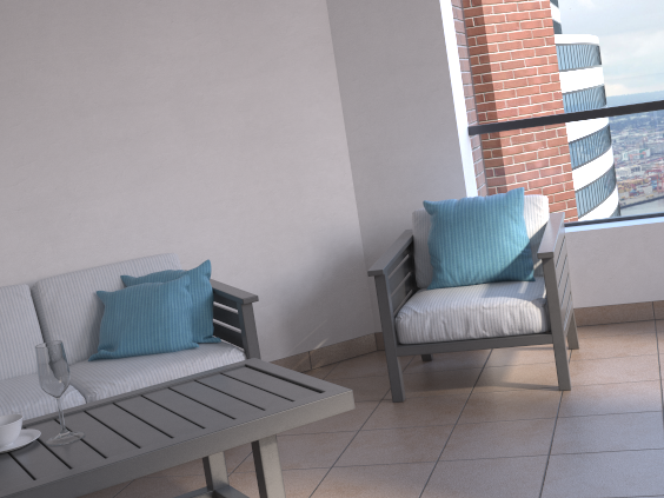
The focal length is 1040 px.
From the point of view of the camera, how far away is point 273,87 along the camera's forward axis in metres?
5.22

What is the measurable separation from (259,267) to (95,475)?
2.52m

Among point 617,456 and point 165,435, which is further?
point 617,456

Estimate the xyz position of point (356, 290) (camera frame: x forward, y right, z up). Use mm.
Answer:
(5502, 128, -214)

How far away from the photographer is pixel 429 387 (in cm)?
474

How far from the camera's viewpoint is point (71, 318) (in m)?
4.52

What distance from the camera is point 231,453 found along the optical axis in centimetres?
426

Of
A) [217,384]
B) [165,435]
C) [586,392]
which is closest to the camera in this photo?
[165,435]

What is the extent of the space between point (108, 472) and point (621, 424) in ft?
6.46

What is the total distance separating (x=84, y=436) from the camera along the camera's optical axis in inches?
123

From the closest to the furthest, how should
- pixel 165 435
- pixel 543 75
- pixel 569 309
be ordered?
pixel 165 435 → pixel 569 309 → pixel 543 75

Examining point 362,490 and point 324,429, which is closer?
point 362,490

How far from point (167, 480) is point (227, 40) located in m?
2.17

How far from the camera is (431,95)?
5270 mm

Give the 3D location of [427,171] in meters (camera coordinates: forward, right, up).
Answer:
(5.34, 0.49, 0.40)

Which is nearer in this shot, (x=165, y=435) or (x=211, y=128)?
(x=165, y=435)

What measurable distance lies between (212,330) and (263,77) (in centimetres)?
141

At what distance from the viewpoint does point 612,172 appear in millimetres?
5421

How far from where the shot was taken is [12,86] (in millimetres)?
4625

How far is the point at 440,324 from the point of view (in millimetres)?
4476

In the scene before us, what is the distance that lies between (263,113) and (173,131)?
1.56ft

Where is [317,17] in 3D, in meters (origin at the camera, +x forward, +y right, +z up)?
(5.32, -0.08, 1.19)

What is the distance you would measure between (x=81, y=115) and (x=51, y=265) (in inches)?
27.1
